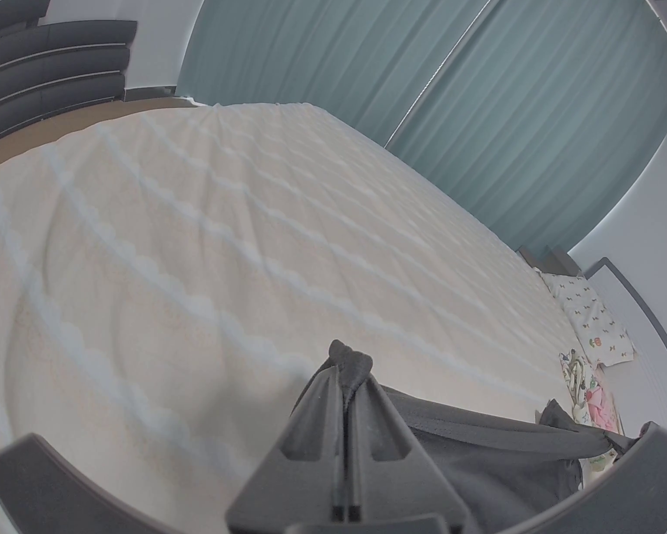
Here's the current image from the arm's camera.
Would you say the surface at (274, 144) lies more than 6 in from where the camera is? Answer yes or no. yes
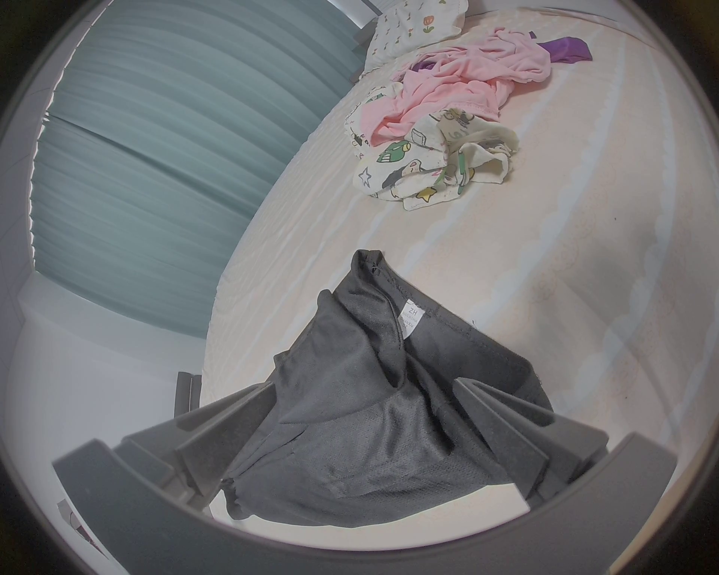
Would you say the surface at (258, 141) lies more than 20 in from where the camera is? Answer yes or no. yes
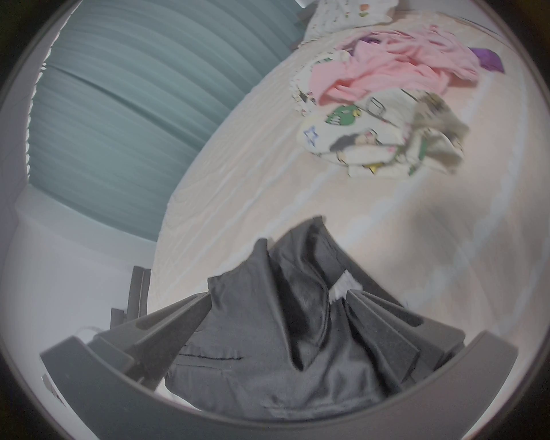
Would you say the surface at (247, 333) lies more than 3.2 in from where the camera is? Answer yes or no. yes
